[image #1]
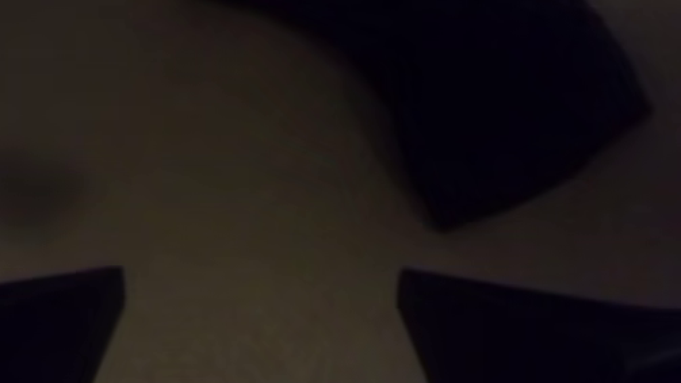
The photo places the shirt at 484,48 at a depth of 0.275 metres.
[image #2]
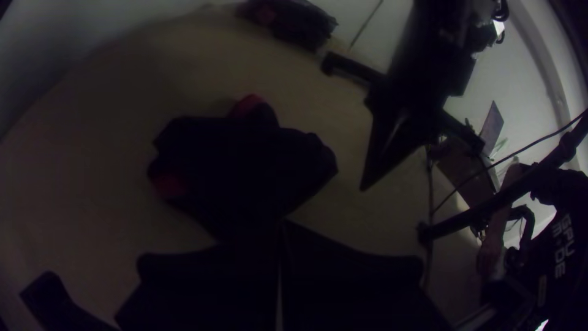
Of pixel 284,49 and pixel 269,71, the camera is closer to pixel 269,71.
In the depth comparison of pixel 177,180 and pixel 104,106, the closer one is pixel 177,180.
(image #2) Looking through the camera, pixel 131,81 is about 0.260 metres away.
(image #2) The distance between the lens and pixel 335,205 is 0.282 metres.
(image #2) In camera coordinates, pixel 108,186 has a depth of 0.183 metres.
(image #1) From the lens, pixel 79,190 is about 0.264 metres away.
